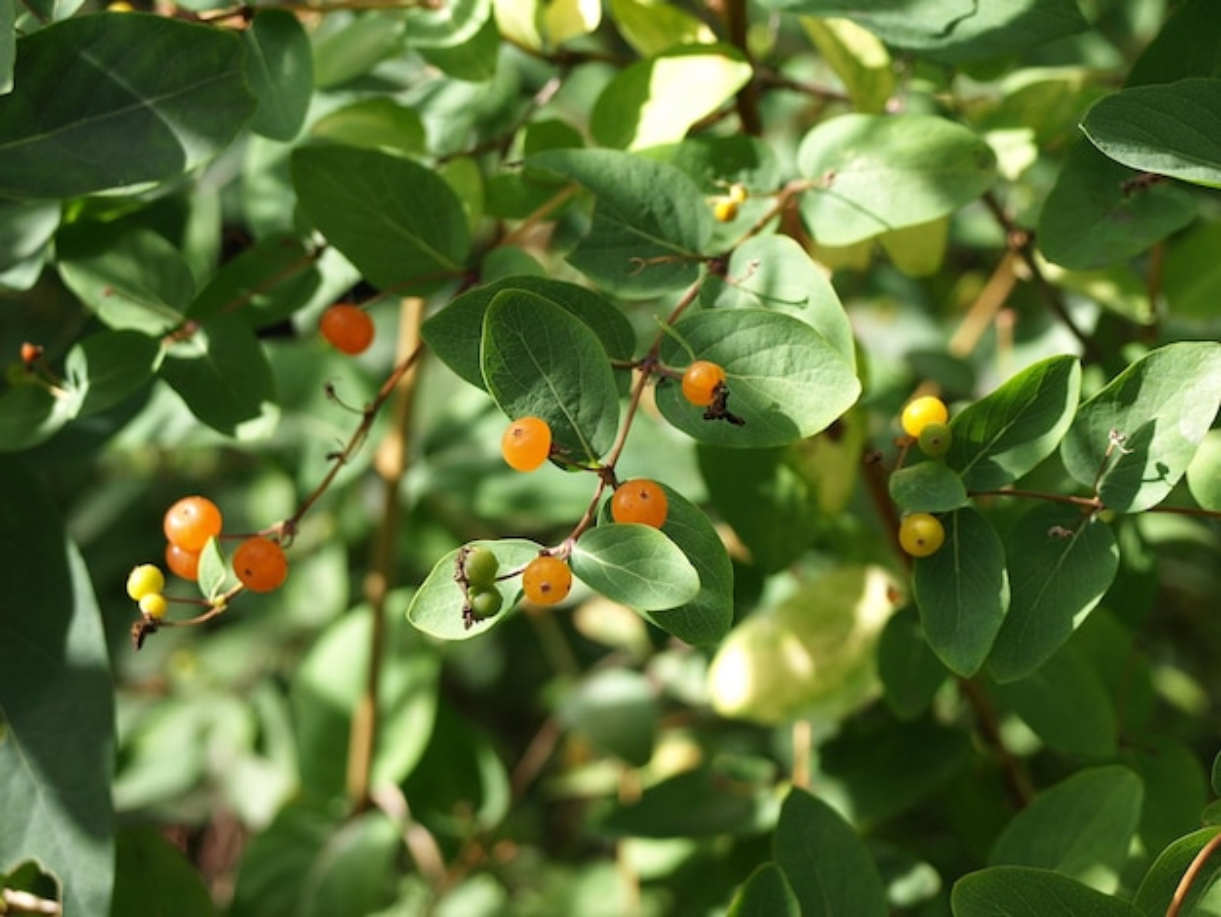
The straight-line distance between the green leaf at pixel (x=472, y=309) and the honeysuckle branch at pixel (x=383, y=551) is 141mm.
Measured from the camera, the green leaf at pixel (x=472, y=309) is 242mm away.
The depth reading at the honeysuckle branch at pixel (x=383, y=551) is 375mm.
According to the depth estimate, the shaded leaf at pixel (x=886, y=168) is 273mm from the camera.
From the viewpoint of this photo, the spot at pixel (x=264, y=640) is 470mm away.
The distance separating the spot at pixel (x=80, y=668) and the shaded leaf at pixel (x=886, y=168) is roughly 147mm.
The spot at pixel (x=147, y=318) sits 289mm from the camera.
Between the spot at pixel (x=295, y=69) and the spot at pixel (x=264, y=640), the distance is 222mm.
